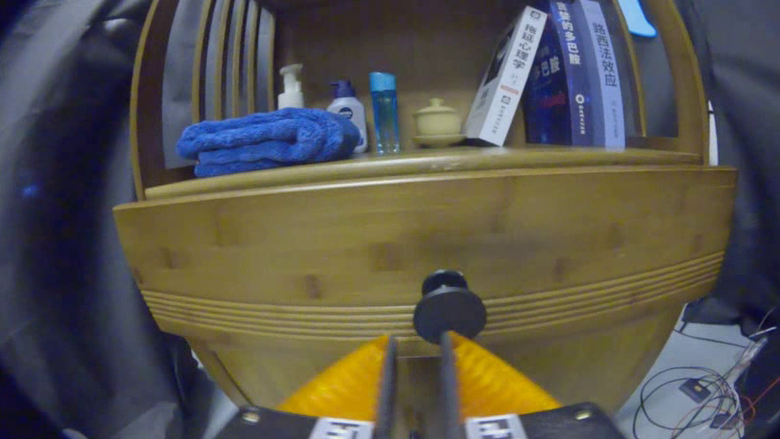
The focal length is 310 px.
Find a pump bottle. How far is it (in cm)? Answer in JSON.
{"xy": [292, 88], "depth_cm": 44.2}
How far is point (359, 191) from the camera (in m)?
0.20
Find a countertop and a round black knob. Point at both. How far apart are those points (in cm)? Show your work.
Countertop: pixel (624, 160), depth ≈ 21.1 cm
Round black knob: pixel (449, 307), depth ≈ 15.1 cm
Difference across the image ≈ 18.4 cm
Depth difference = 21.1 - 15.1 = 6.0 cm
Total distance = √(difference across the image² + depth difference²) = √(18.4² + 6.0²) = 19.4 cm
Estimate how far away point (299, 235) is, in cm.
20.4
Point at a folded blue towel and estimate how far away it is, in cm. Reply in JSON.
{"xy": [268, 140], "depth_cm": 25.3}
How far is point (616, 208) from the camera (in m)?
0.21
